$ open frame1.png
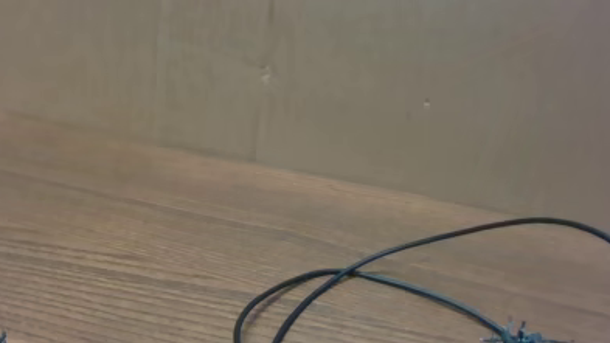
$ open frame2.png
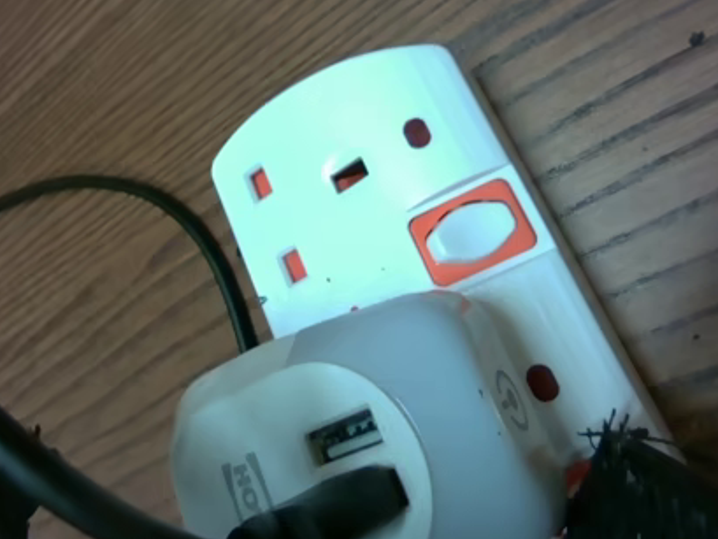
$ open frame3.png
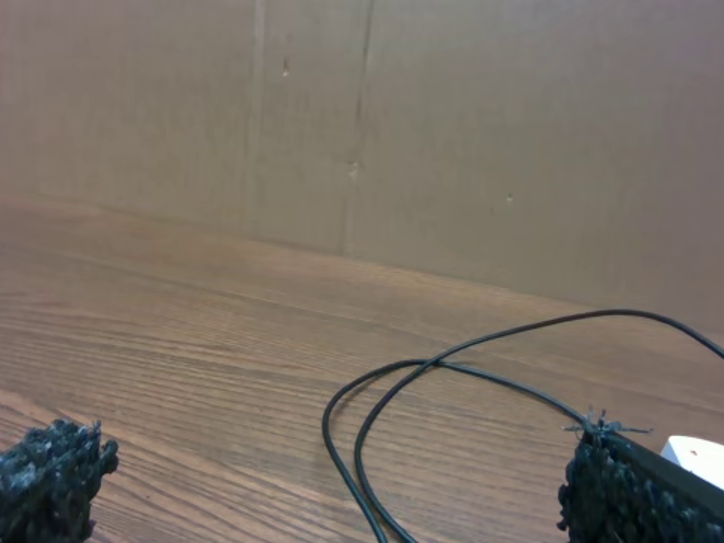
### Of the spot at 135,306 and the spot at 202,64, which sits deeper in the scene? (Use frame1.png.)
The spot at 202,64

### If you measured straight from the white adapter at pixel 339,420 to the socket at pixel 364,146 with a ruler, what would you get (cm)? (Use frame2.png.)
6.2 cm

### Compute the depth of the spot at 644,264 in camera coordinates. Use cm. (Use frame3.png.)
58.2 cm

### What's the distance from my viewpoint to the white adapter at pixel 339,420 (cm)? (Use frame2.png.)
8.9 cm

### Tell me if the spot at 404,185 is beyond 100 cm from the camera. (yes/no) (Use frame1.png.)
No

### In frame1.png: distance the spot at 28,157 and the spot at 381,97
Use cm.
43.3 cm

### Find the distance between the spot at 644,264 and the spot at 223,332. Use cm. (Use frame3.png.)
48.1 cm

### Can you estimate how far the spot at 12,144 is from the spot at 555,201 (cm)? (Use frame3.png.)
80.1 cm

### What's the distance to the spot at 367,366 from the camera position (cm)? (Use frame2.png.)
8.7 cm

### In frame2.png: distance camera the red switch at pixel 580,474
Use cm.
10.6 cm

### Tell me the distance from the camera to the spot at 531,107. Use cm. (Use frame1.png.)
58.2 cm

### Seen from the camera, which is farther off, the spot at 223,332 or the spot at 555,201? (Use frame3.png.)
The spot at 555,201

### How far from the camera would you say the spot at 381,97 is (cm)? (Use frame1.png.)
61.0 cm

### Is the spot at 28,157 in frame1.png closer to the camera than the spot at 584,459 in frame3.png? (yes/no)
No

